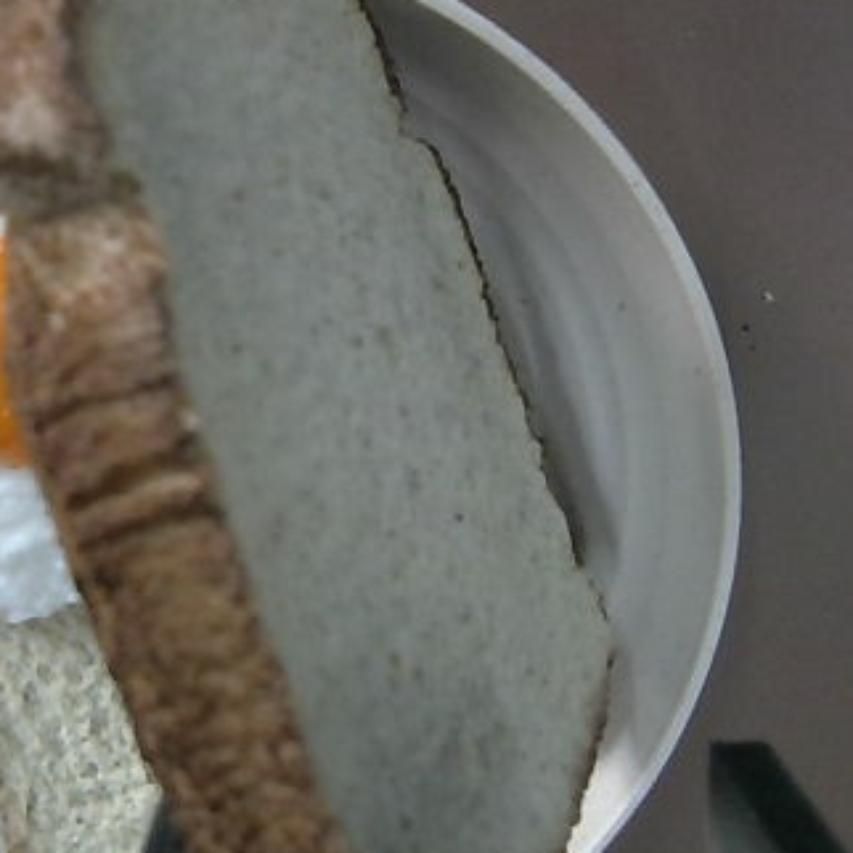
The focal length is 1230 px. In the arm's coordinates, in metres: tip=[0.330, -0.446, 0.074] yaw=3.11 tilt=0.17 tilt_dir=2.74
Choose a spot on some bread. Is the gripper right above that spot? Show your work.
Bread: pixel (348, 615)
Spot straight below the gripper: (469, 806)
Gap right in the picture ≈ -0.018 m
Gap up in the picture ≈ 0.038 m
Picture right, in the arm's axes = (cos(yaw), sin(yaw)) = (cos(3.11), sin(3.11)) = (-1.000, 0.032)
Picture up, in the arm's axes = (-sin(yaw), cos(yaw)) = (-0.032, -1.000)
Move = gap right · picture right + gap up · picture up = -0.018 · (-1.000, 0.032) + 0.038 · (-0.032, -1.000) = (0.017, -0.039) m
Target = tip + move = (0.330, -0.446) + (0.017, -0.039) = (0.347, -0.485) m
Length of the move = √(0.017² + (-0.039)²) = 0.043 m
Lined up (within 0.02 m)? 0.043 ≥ 0.02, so no
